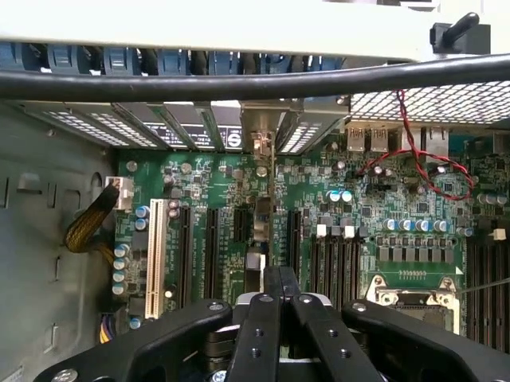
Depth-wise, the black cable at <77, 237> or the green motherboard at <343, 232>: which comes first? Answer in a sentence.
It's the black cable.
